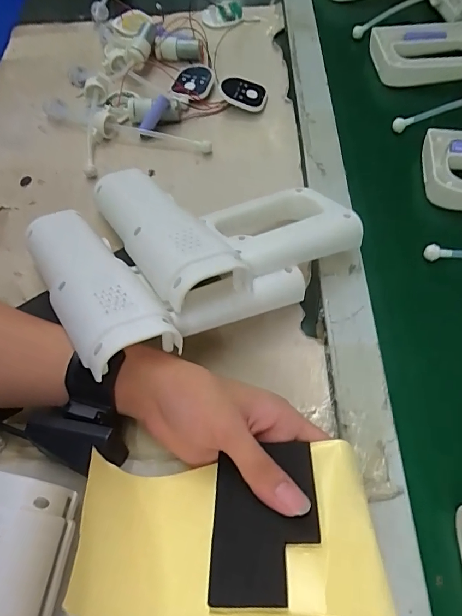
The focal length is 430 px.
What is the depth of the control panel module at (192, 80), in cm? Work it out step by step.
Endpoints: (173, 83), (213, 83)
Physical size ≈ 5.1 cm
Size in the image = 213 - 173 = 40 px
Depth = focal length * physical size / size in the image = 430 * 5.1 / 40 = 54.8 cm
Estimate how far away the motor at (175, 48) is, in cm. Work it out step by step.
Endpoints: (154, 48), (202, 48)
Physical size ≈ 6.4 cm
Size in the image = 202 - 154 = 48 px
Depth = focal length * physical size / size in the image = 430 * 6.4 / 48 = 57.3 cm
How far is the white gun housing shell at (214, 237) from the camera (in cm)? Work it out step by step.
Endpoints: (98, 209), (362, 237)
Physical size ≈ 25.0 cm
Size in the image = sqrt((362 - 98)^2 + (237 - 209)^2) = 265 px
Depth = focal length * physical size / size in the image = 430 * 25.0 / 265 = 40.6 cm
